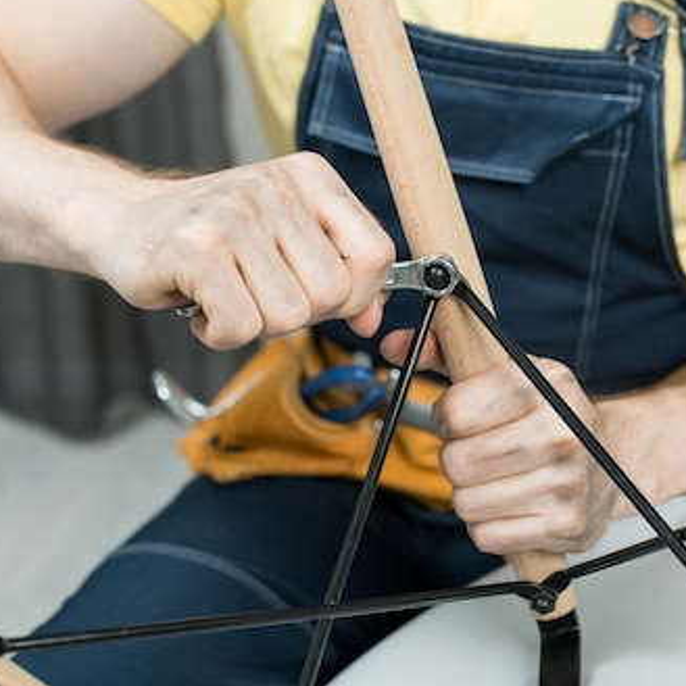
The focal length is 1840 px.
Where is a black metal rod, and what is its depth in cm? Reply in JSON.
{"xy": [647, 507], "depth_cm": 88.2}
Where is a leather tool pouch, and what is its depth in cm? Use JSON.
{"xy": [303, 434], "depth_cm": 126.7}
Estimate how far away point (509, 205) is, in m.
1.203
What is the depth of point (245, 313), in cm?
87.6
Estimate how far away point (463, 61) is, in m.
1.180
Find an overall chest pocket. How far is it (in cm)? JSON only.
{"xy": [488, 107], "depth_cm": 118.5}
